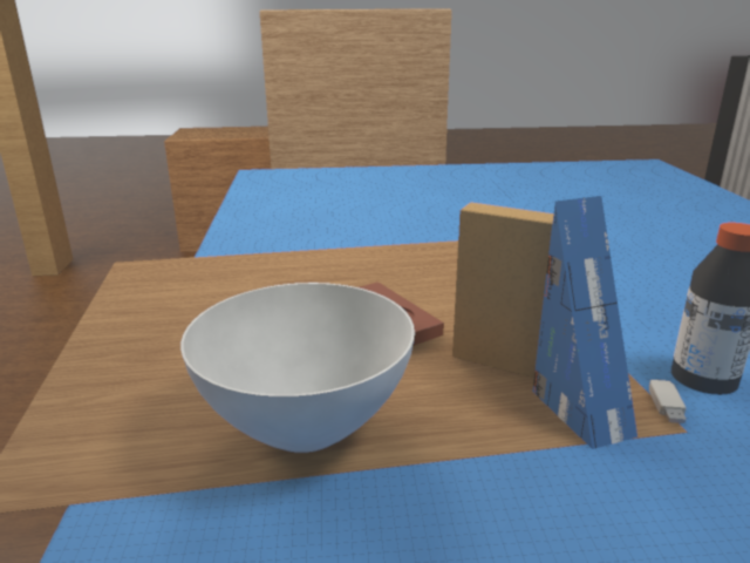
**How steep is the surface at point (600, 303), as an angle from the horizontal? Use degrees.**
65°

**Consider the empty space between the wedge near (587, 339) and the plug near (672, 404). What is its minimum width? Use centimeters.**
3.1 cm

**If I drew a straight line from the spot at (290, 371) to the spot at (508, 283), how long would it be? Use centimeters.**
19.1 cm

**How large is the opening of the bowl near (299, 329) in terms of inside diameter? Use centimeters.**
15.7 cm

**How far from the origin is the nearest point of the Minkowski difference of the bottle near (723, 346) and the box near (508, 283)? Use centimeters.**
9.5 cm

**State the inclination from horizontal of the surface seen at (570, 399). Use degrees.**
90°

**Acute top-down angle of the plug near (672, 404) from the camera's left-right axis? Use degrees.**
82°

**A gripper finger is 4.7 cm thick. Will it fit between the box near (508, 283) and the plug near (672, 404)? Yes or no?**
Yes

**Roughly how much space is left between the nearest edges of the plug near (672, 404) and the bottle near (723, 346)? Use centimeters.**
1.7 cm

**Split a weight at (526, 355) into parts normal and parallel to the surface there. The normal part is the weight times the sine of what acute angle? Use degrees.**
0°

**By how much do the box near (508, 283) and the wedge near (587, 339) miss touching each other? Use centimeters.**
0.5 cm

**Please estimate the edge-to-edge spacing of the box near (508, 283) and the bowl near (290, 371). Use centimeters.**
7.7 cm

